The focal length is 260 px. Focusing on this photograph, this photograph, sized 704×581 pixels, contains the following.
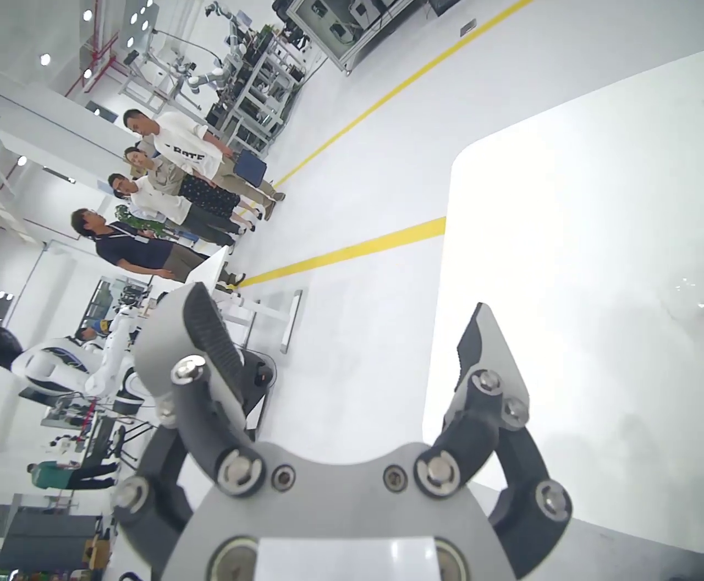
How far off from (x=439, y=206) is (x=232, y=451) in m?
1.441

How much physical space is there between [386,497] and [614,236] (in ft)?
1.408

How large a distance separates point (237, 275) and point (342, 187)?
1765 mm

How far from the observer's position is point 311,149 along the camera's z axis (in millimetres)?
2849

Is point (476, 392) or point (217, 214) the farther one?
point (217, 214)

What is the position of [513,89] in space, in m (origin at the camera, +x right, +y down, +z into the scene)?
(0.844, -0.996, 1.216)

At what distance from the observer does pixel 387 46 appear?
237.5cm

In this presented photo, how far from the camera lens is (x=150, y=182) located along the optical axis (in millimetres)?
3035

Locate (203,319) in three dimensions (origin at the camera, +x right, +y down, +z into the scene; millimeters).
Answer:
(-52, 10, 98)

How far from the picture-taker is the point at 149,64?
3.837 meters

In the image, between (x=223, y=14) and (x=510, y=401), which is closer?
(x=510, y=401)

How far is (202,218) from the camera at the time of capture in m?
3.410

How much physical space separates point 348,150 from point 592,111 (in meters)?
2.105

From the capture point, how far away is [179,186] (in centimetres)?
301.0

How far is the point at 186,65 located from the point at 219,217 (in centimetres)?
255.0

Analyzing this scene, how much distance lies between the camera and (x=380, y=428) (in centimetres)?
113.3

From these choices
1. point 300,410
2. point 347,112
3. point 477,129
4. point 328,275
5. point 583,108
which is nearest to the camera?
point 583,108

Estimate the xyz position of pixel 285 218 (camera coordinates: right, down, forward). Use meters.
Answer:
(-0.594, -0.769, 2.717)

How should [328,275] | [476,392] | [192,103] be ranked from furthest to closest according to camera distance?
1. [192,103]
2. [328,275]
3. [476,392]

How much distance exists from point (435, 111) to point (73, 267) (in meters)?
7.025

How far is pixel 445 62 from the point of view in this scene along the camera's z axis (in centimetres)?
166.9

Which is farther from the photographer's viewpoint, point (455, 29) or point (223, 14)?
point (223, 14)

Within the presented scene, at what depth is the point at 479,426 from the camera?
69 mm
